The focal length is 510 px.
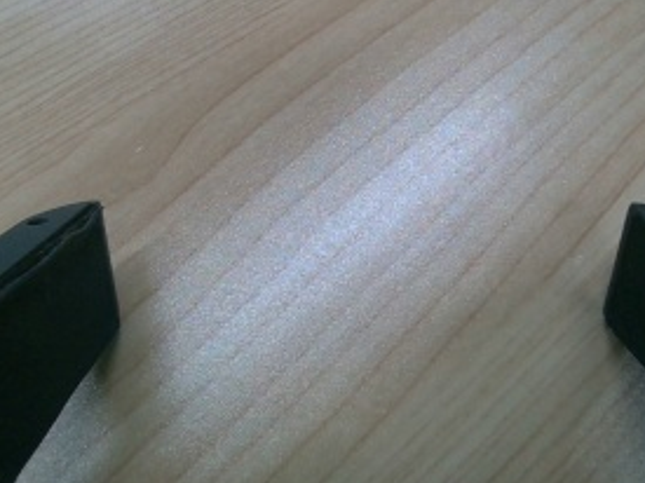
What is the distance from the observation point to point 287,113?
11.4 cm

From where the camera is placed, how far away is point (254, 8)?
125 millimetres

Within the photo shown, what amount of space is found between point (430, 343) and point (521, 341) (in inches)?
0.68

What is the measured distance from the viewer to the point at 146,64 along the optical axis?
0.389 feet

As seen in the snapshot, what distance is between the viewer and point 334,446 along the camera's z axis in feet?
0.29

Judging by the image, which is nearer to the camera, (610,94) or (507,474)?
(507,474)

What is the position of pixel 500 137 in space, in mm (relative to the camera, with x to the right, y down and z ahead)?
(39, -23, 112)

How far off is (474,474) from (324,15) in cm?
10.6

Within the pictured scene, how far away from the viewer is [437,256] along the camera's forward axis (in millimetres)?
101

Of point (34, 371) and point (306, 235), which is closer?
point (34, 371)

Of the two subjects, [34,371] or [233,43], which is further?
[233,43]

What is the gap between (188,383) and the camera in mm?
93

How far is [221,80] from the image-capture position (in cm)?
11.7

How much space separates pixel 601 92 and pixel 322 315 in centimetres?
8.3

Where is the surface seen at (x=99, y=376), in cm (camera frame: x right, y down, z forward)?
(-4.0, 2.4, 9.3)

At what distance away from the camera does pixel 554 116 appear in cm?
11.4

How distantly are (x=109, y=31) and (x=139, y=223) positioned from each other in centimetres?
5.3

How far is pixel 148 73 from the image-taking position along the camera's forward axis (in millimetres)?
118

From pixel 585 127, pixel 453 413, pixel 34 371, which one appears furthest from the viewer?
pixel 585 127

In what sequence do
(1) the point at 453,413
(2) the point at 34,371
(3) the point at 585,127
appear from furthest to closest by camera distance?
(3) the point at 585,127
(1) the point at 453,413
(2) the point at 34,371

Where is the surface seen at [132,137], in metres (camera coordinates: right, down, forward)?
(-0.042, -0.023, 0.111)

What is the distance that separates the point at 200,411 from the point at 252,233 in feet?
0.11

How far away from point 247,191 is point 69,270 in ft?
0.14
